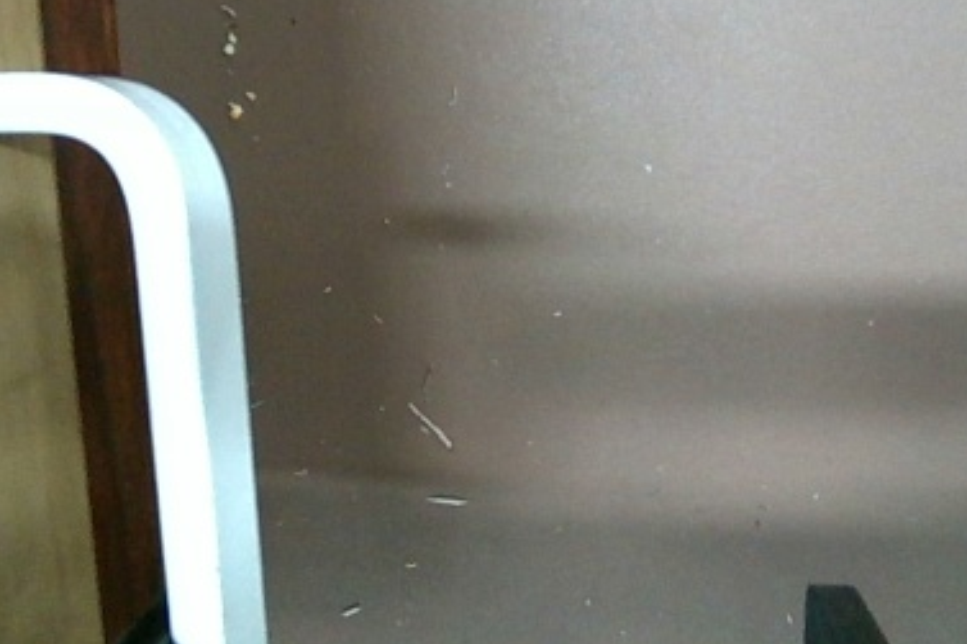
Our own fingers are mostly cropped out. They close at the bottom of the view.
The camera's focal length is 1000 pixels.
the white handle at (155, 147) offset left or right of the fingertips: left by 4.1 cm
